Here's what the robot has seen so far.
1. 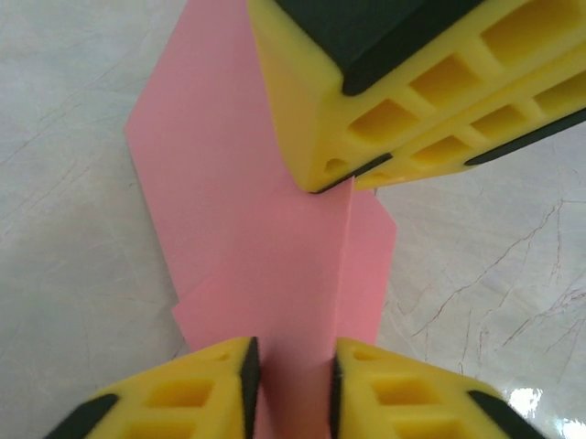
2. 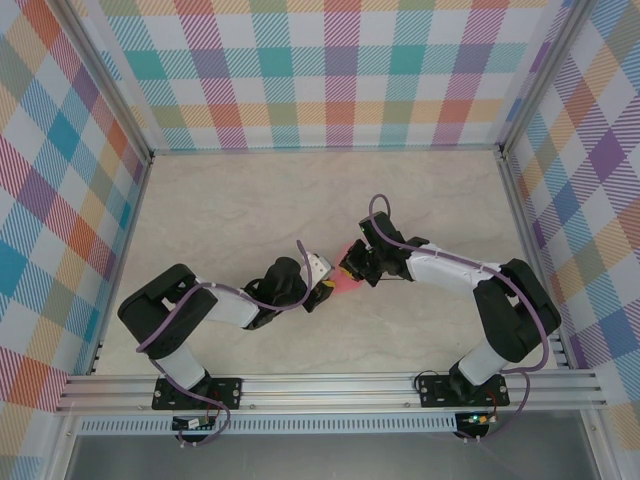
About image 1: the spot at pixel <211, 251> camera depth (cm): 12
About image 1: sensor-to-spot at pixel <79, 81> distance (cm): 20
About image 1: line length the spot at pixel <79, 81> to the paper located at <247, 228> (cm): 16
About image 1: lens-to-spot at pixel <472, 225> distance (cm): 16
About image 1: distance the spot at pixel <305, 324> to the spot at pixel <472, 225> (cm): 11
